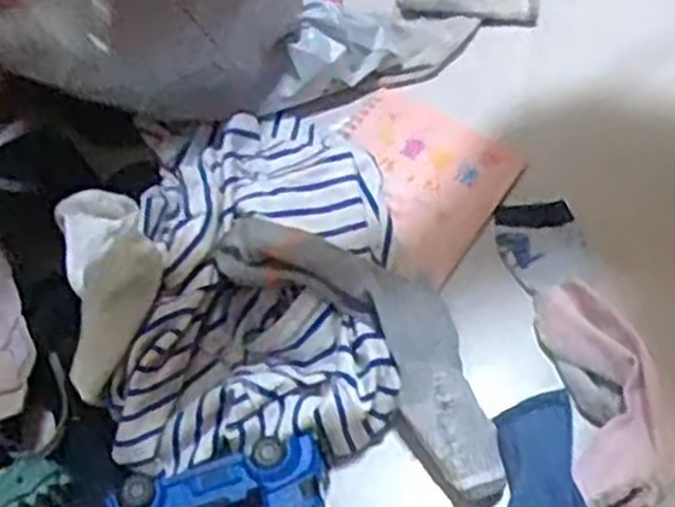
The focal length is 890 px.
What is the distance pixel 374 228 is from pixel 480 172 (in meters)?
0.098

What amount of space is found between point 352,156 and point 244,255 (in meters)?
0.122

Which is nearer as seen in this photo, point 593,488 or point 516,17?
point 593,488

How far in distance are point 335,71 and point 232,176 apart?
118 millimetres

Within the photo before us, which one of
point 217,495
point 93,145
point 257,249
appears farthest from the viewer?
point 93,145

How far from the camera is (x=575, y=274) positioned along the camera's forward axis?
1.982ft

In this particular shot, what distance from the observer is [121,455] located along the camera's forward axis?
21.60 inches

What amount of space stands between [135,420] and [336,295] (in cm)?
14.4

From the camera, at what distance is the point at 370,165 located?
2.140ft

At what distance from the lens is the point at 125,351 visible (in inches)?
21.92

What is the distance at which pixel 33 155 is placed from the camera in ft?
2.115

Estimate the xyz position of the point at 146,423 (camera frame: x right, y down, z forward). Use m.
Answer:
(-0.114, 0.101, 0.540)

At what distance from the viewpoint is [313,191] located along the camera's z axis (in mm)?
635

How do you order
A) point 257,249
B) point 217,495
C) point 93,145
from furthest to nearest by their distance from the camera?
point 93,145, point 257,249, point 217,495

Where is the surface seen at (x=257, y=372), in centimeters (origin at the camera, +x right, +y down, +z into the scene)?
(-4.9, 7.2, 54.6)

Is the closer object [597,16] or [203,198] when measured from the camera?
[203,198]

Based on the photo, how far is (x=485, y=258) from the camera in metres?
0.654

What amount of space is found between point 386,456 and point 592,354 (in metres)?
0.148

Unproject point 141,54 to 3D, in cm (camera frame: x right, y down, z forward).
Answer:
(-12.8, -13.0, 59.1)

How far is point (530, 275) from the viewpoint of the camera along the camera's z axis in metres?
0.612

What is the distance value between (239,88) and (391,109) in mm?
118

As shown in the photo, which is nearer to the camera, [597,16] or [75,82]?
[75,82]

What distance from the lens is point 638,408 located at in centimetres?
54.2
